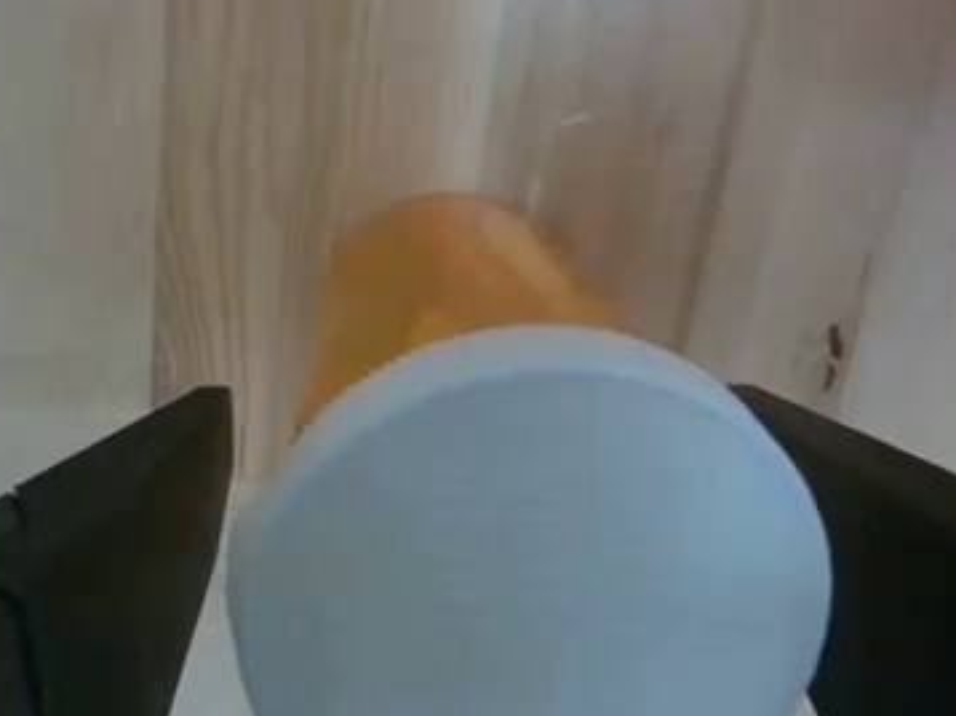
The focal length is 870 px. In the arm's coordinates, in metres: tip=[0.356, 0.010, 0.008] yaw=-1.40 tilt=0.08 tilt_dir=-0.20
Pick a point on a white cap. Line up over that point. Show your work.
White cap: at (530, 554)
Where the gripper would land: (477, 416)
Error right in the image: about -0.003 m
Error up in the image: about 0.012 m, after correcting for the viewing angle (in raw pixels, the point is below the landing spot)
Image right, in the arm's axes = (cos(yaw), sin(yaw)) = (cos(-1.40), sin(-1.40)) = (0.170, -0.985)
Image up, in the arm's axes = (-sin(yaw), cos(yaw)) = (0.985, 0.170)
Move = error right * image right + error up * image up = -0.003 * (0.170, -0.985) + 0.012 * (0.985, 0.170) = (0.011, 0.005) m
New position = tip + move = (0.356, 0.010) + (0.011, 0.005) = (0.367, 0.015) m
Distance to move = sqrt(0.011^2 + 0.005^2) = 0.012 m
Already lined up (within 0.02 m)? 0.012 < 0.02, so yes
